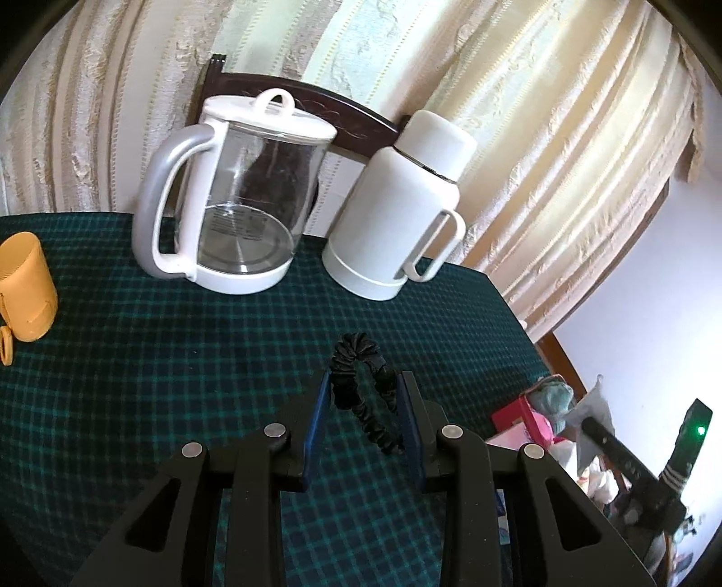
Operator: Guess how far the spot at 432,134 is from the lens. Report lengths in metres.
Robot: around 0.248 m
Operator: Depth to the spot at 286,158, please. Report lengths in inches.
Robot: around 8.1 in
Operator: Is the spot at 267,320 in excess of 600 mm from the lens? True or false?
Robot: false
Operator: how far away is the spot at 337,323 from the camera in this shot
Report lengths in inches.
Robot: around 12.4 in
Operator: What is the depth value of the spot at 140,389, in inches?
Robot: around 6.5 in
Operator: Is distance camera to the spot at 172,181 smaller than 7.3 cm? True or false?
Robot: false
